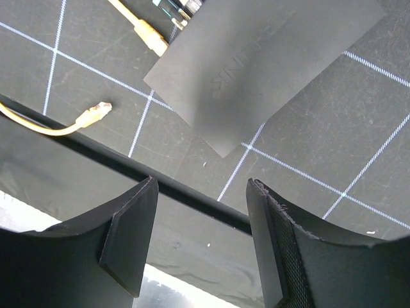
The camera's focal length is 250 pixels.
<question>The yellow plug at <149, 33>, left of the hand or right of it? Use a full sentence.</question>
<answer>To grasp the yellow plug at <149, 33>, the jaws have to slide left.</answer>
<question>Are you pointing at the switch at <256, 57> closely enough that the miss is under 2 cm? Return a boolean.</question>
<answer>false</answer>
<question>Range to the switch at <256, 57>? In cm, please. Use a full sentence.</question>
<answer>The image puts the switch at <256, 57> at a depth of 19.1 cm.</answer>
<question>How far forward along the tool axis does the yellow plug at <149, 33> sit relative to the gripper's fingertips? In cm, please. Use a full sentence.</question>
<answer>Moving straight along its axis, the tool tip reaches the level of the yellow plug at <149, 33> after 12.8 cm.</answer>
